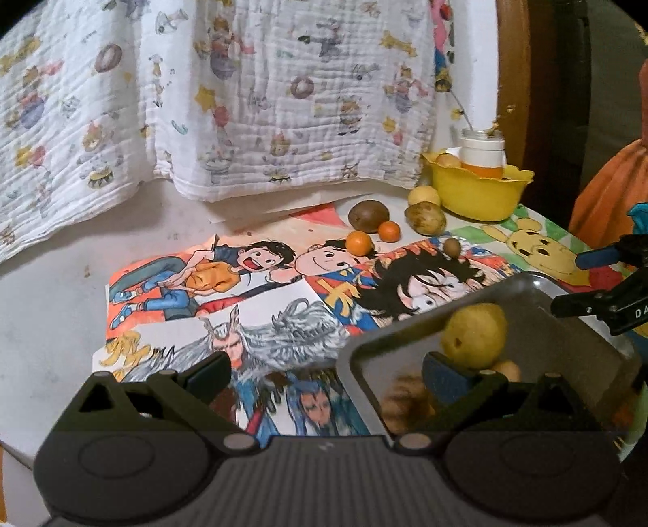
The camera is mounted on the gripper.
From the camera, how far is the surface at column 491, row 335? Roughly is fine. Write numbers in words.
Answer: two hundred five millimetres
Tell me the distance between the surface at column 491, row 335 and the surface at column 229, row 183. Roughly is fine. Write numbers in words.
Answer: three hundred nineteen millimetres
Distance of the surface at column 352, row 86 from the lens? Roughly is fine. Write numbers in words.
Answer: three hundred eighty-seven millimetres
